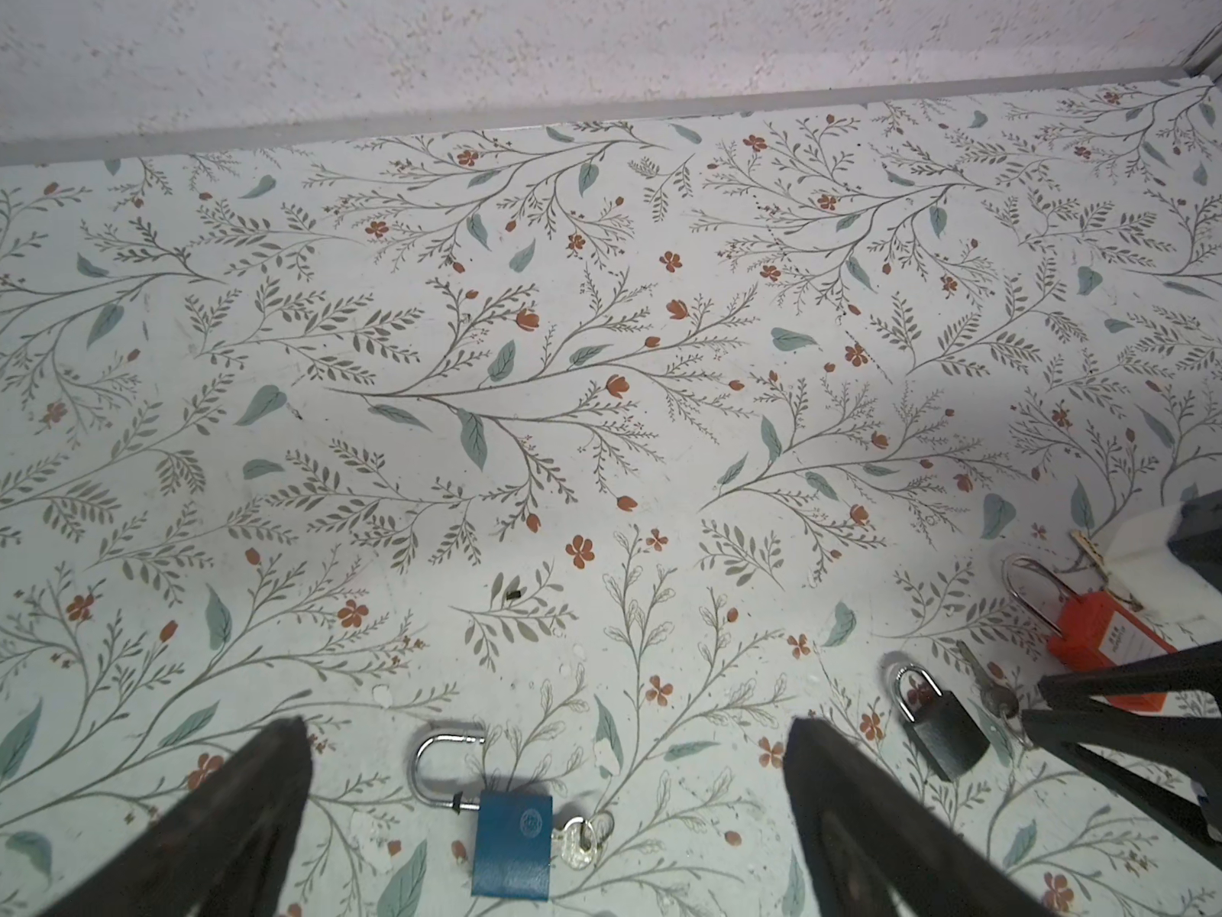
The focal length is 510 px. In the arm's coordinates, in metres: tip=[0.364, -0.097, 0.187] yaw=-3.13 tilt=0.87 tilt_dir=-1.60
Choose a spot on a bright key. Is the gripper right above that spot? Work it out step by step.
Bright key: pixel (580, 841)
Going straight down, the gripper lands at: (521, 709)
Gap right in the image ≈ 0.028 m
Gap up in the image ≈ -0.053 m
Image right, in the arm's axes = (cos(yaw), sin(yaw)) = (cos(-3.13), sin(-3.13)) = (-1.000, -0.012)
Image up, in the arm's axes = (-sin(yaw), cos(yaw)) = (0.012, -1.000)
Move = gap right · image right + gap up · image up = 0.028 · (-1.000, -0.012) + (-0.053) · (0.012, -1.000) = (-0.029, 0.053) m
New position = tip + move = (0.364, -0.097) + (-0.029, 0.053) = (0.335, -0.044) m
Length of the move = √((-0.029)² + 0.053²) = 0.060 m
Lined up (within 0.02 m)? 0.060 ≥ 0.02, so no
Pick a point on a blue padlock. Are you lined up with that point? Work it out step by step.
Blue padlock: pixel (513, 841)
Going straight down, the gripper lands at: (521, 709)
Gap right in the image ≈ -0.004 m
Gap up in the image ≈ -0.050 m
Image right, in the arm's axes = (cos(yaw), sin(yaw)) = (cos(-3.13), sin(-3.13)) = (-1.000, -0.012)
Image up, in the arm's axes = (-sin(yaw), cos(yaw)) = (0.012, -1.000)
Move = gap right · image right + gap up · image up = -0.004 · (-1.000, -0.012) + (-0.050) · (0.012, -1.000) = (0.003, 0.050) m
New position = tip + move = (0.364, -0.097) + (0.003, 0.050) = (0.367, -0.047) m
Length of the move = √(0.003² + 0.050²) = 0.050 m
Lined up (within 0.02 m)? 0.050 ≥ 0.02, so no
